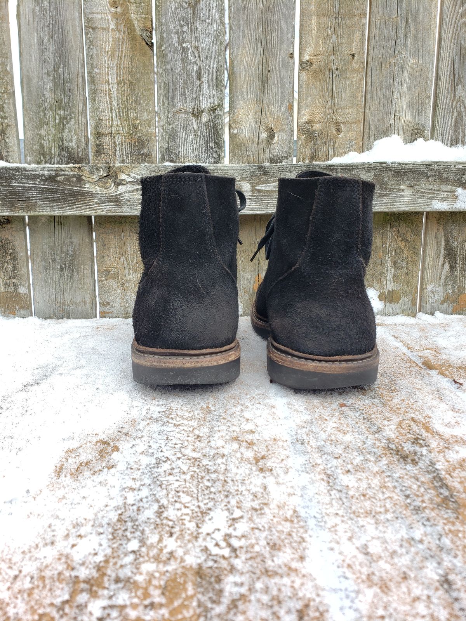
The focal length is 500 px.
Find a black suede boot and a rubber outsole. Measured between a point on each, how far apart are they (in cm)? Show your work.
Black suede boot: at (318, 284), depth ≈ 38.2 cm
Rubber outsole: at (314, 366), depth ≈ 36.4 cm
Gap across the image ≈ 6.0 cm
Depth gap = 38.2 − 36.4 = 1.8 cm
Straight-line distance = √(gap across the image² + depth gap²) = √(6.0² + 1.8²) = 6.3 cm
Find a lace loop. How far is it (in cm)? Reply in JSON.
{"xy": [240, 207], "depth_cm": 46.6}
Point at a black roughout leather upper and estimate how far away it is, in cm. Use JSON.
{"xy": [188, 261], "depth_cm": 37.9}
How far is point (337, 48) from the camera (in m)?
0.574
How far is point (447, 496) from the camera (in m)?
0.268
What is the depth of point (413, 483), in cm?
27.7
